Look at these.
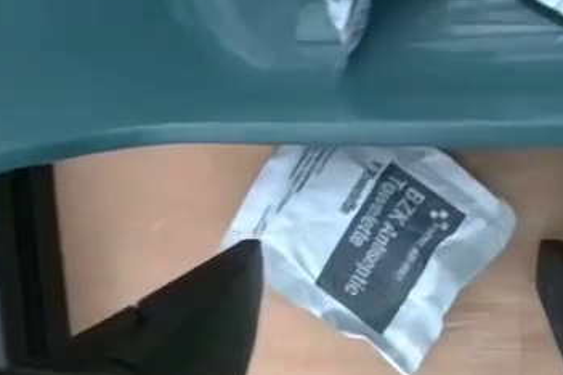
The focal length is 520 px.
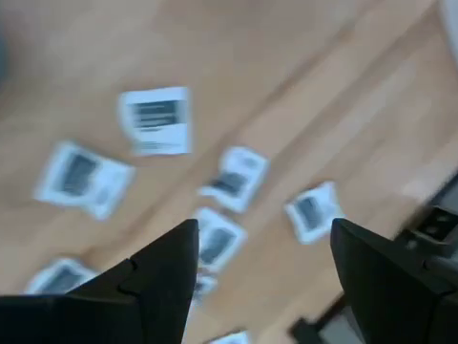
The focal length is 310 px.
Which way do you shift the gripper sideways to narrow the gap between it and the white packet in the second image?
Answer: Left
